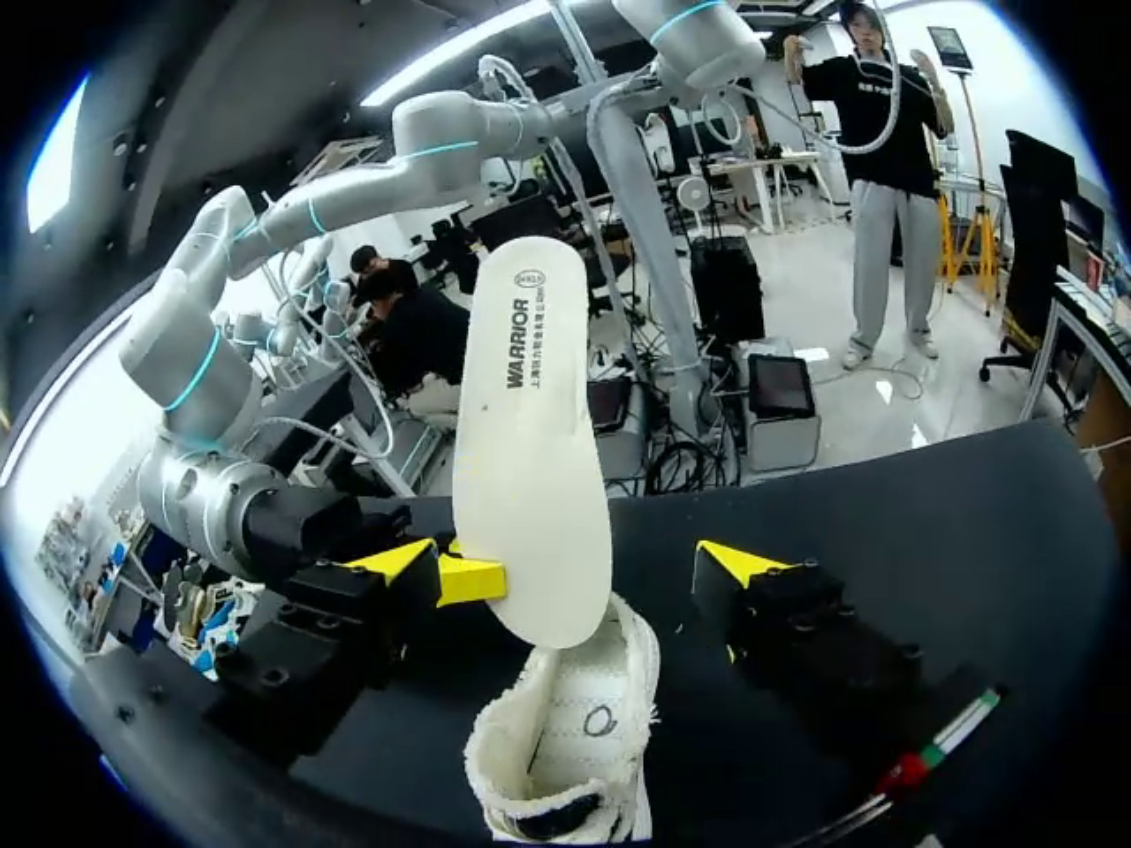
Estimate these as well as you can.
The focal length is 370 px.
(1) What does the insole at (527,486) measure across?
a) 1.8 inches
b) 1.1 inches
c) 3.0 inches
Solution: c
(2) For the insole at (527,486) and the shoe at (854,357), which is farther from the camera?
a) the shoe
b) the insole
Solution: a
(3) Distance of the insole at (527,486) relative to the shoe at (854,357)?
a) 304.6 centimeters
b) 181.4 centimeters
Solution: b
